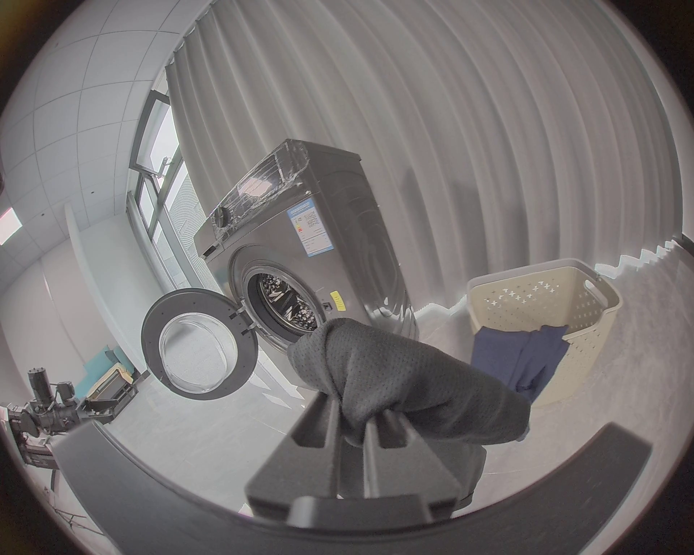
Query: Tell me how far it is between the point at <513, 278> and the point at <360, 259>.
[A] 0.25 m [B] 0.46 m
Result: [B]
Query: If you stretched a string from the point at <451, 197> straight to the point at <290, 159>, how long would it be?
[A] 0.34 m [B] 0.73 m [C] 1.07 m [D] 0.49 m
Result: [B]
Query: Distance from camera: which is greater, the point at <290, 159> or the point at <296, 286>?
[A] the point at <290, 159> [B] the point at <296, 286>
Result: [B]
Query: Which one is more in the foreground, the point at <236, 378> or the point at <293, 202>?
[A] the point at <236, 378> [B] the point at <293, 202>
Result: [B]
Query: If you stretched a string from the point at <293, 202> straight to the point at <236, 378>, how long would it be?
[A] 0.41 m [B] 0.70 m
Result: [B]
